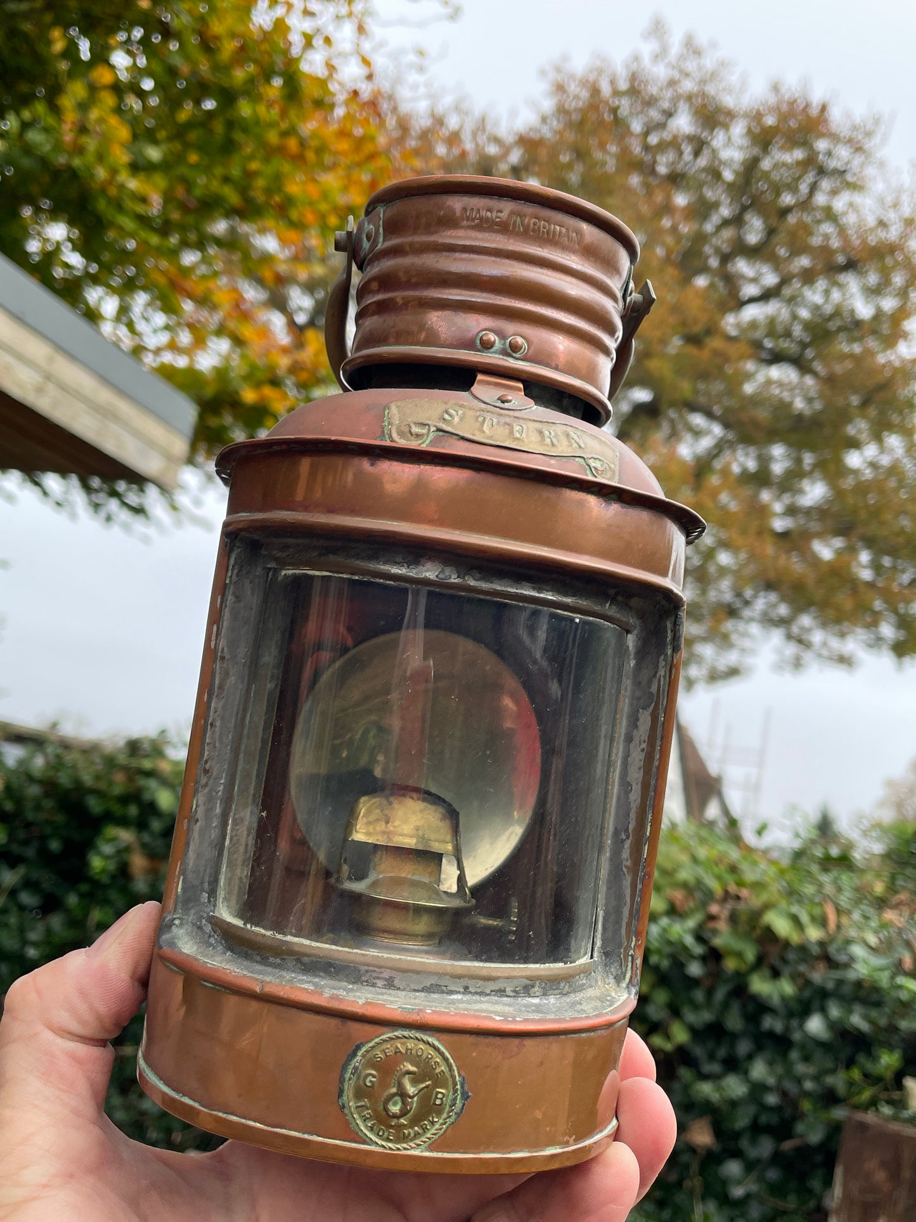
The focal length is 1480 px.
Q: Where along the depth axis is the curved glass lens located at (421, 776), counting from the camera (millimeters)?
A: 344 millimeters
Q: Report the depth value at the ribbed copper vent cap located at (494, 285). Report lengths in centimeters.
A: 36.2 centimeters
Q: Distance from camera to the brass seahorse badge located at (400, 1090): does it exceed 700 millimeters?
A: No
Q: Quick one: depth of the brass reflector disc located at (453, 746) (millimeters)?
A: 345 millimeters
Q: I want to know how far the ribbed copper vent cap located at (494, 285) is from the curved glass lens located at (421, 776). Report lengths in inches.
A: 4.7 inches
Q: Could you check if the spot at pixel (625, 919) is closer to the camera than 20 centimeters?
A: No
